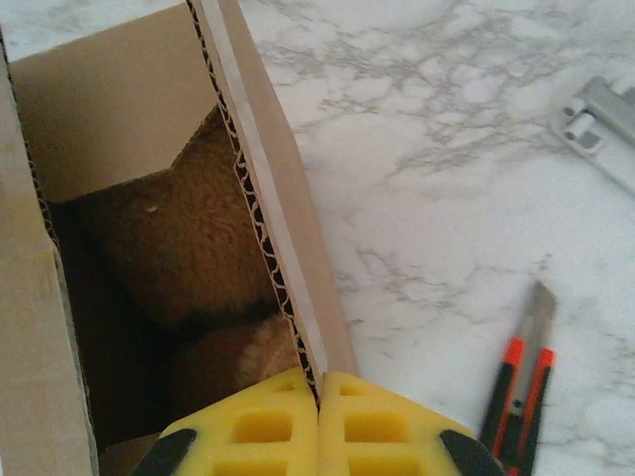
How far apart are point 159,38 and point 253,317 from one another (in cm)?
13.7

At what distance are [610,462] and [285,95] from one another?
0.377 meters

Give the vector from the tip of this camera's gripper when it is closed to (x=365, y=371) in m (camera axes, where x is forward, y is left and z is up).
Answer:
(0.206, -0.036, -0.064)

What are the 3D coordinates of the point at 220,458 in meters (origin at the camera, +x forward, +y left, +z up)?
(0.059, 0.015, -0.033)

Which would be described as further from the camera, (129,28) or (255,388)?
(129,28)

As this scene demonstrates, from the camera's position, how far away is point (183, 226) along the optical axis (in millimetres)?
193

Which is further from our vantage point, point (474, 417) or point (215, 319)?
point (474, 417)

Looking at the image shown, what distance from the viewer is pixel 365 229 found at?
1.056ft

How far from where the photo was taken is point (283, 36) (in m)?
0.371

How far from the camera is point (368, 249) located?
31.8cm

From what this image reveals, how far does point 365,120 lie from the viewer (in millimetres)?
341

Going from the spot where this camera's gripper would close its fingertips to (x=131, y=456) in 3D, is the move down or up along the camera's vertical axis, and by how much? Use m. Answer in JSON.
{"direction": "down", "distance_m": 0.041}

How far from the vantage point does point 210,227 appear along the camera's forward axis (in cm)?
19.3

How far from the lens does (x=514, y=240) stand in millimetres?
303

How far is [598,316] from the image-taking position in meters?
0.284

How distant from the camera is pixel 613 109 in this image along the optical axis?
0.949ft

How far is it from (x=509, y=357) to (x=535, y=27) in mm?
281

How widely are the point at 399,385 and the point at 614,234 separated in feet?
0.655

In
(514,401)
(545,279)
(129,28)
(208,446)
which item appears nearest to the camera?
(208,446)

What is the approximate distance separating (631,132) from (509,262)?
0.421 ft

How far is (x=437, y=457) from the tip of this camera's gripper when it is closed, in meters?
0.040

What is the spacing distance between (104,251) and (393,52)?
0.293m

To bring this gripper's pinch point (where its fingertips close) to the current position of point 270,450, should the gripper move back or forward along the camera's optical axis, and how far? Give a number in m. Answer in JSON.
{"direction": "back", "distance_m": 0.033}

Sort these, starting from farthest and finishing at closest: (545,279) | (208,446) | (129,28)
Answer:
(545,279), (129,28), (208,446)

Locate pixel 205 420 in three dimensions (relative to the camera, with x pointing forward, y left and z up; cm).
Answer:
(6.7, 1.9, -3.1)

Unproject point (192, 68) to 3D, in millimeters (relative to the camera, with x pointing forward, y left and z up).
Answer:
(156, 50, 69)

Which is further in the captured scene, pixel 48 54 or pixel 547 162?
pixel 547 162
